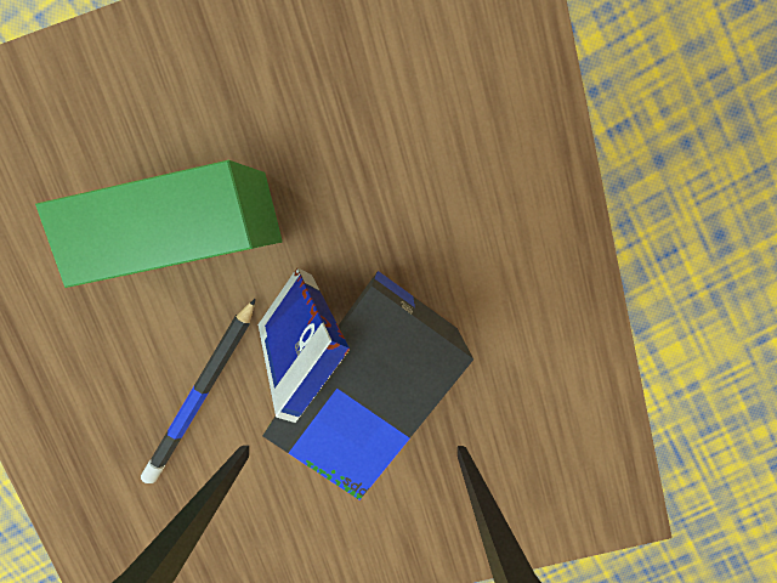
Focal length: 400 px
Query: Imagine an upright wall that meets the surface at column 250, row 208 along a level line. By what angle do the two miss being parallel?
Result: about 0°
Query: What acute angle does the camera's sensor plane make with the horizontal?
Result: about 10°
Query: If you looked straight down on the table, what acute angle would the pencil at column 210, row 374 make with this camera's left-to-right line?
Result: about 57°
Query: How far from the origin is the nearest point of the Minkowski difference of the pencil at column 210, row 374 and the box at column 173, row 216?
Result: about 0.03 metres
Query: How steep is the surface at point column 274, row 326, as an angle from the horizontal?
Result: about 61°
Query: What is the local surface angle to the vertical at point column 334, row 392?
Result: about 90°
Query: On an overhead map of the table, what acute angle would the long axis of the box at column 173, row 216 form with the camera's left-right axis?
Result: about 12°
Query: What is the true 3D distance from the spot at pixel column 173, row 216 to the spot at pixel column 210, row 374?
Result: about 0.11 metres
